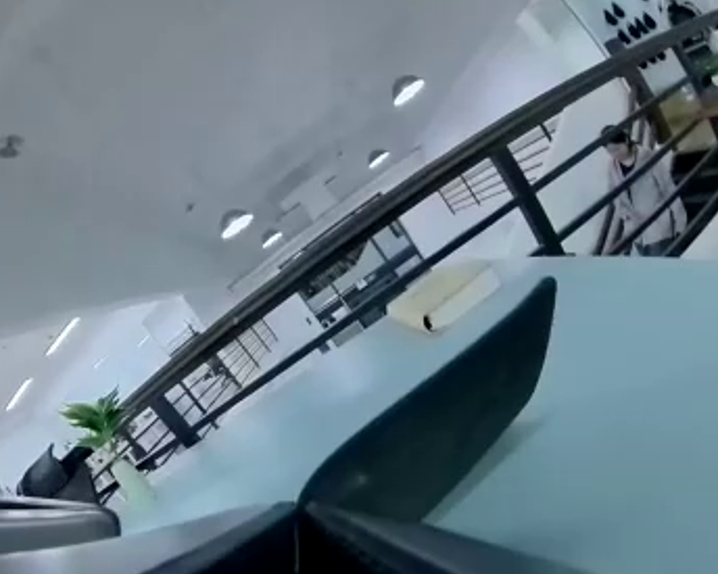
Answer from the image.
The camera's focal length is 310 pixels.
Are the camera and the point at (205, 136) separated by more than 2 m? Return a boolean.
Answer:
True
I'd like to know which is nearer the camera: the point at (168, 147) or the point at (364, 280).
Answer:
point at (168, 147)
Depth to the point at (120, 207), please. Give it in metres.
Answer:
3.40
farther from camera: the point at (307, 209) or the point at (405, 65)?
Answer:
point at (307, 209)
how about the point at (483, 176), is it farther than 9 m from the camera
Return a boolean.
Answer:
False
